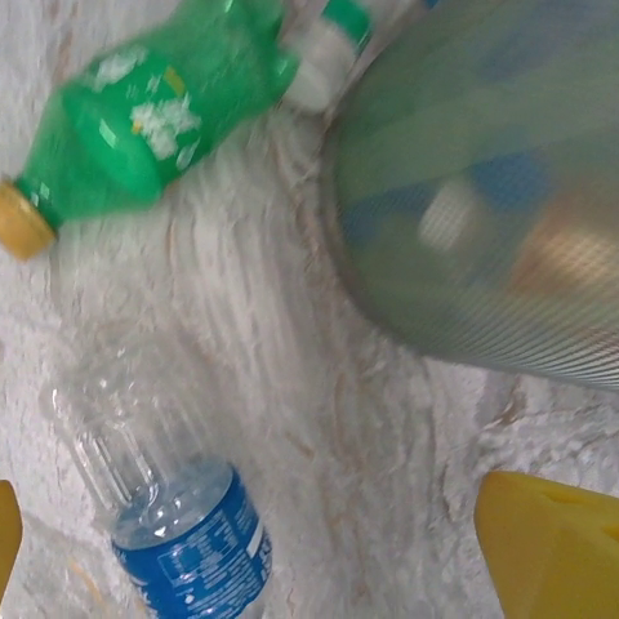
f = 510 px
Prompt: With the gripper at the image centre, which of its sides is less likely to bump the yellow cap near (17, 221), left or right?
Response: right

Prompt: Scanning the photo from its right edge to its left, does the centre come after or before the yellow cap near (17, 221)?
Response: before

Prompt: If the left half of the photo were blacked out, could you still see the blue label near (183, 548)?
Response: no

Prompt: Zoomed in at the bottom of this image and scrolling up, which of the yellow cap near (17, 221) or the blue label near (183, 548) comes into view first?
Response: the blue label

